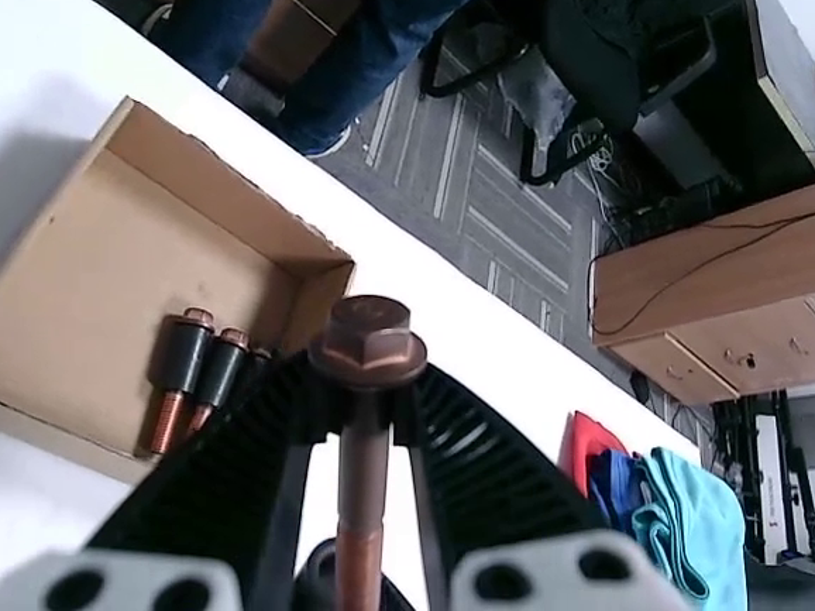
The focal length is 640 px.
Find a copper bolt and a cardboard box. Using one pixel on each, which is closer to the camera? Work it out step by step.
Copper bolt: pixel (174, 400), depth ≈ 33.2 cm
Cardboard box: pixel (154, 229), depth ≈ 37.1 cm
Depths: 33.2 < 37.1
Closer: copper bolt
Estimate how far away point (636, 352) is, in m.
2.241
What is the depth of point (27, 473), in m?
0.292
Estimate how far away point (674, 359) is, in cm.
224.3
